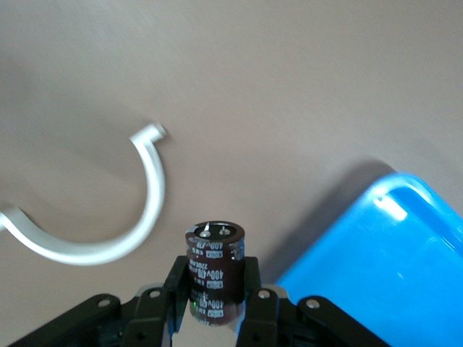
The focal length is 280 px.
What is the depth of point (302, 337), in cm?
10.4
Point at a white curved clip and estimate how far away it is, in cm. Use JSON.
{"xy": [148, 210], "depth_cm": 27.2}
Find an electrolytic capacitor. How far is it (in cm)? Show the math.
Location: (215, 260)
Edge pixels: (214, 221), (220, 323)
Size in pixels = √((220 - 214)² + (323 - 221)²) = 102 px
Actual size ≈ 5.1 cm
Depth = focal length · actual size / size in pixels = 280 · 5.1 / 102 = 14.0 cm
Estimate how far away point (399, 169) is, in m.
0.30
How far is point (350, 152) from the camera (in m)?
0.29
